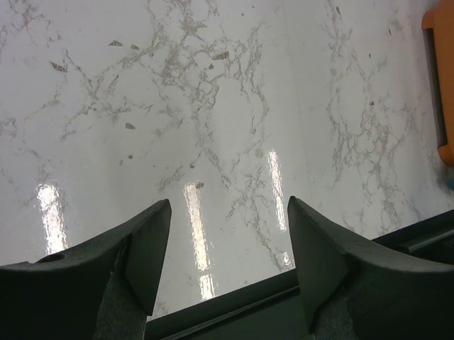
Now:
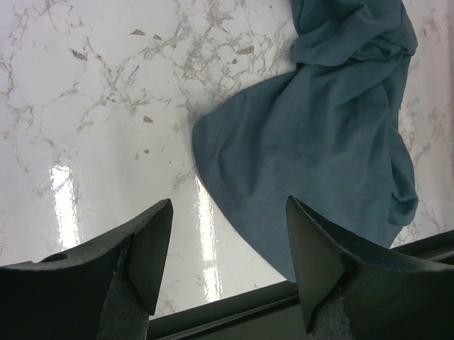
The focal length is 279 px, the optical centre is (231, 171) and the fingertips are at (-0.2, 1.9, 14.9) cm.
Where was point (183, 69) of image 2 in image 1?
[161, 76]
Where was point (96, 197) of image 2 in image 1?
[83, 204]
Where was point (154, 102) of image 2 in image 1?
[135, 109]
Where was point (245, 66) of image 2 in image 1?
[221, 70]
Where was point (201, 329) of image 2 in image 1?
[195, 329]
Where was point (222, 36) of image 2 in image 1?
[197, 43]
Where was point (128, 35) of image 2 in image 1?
[106, 47]
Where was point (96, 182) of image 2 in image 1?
[82, 189]
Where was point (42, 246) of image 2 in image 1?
[31, 255]
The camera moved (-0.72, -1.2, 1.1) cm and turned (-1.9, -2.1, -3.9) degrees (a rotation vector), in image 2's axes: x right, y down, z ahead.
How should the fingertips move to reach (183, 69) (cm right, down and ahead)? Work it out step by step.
Match in image 1: (161, 76)
Lens distortion: small
With the camera's turn undone = (161, 76) rotated by (1.9, 2.1, 3.9) degrees = (178, 62)
Parallax in y = 62 - 69 = -7 px, too small to triangulate
Depth ≈ 30.9 cm
Right of the camera = (x - centre x) · depth / focal length = (183 - 231) · 30.9 / 279 = -5.3 cm
Down from the camera = (y - centre y) · depth / focal length = (69 - 171) · 30.9 / 279 = -11.3 cm
From the fingertips = (right, down, depth) - fingertips = (-5.3, -11.3, 30.9) - (-0.2, 1.9, 14.9) = (-5.1, -13.2, 16.0) cm
Between the fingers? no
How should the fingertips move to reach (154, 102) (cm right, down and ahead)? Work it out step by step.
Match in image 1: (135, 109)
Lens distortion: small
With the camera's turn undone = (135, 109) rotated by (1.9, 2.1, 3.9) degrees = (150, 94)
Parallax in y = 94 - 102 = -8 px, too small to triangulate
Depth ≈ 29.7 cm
Right of the camera = (x - centre x) · depth / focal length = (154 - 231) · 29.7 / 279 = -8.2 cm
Down from the camera = (y - centre y) · depth / focal length = (102 - 171) · 29.7 / 279 = -7.3 cm
From the fingertips = (right, down, depth) - fingertips = (-8.2, -7.3, 29.7) - (-0.2, 1.9, 14.9) = (-8.0, -9.2, 14.8) cm
Between the fingers? no
